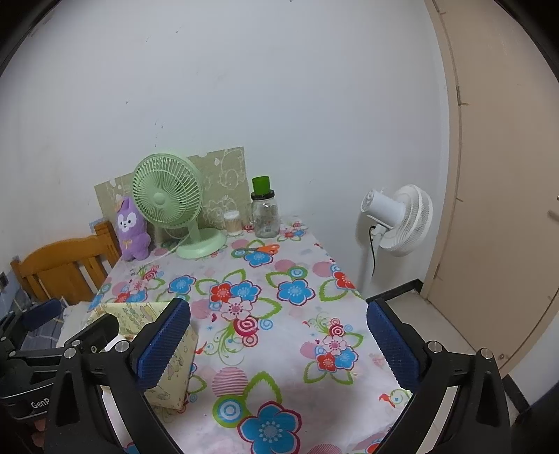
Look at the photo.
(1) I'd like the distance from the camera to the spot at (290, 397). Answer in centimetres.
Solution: 24.5 cm
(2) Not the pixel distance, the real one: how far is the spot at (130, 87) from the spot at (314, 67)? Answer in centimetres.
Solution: 64.7 cm
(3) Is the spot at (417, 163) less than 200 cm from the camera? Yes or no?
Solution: yes
